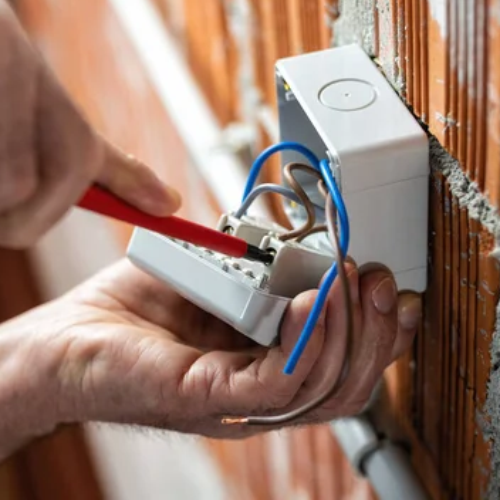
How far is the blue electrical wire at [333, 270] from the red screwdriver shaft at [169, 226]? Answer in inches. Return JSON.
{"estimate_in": 3.0}
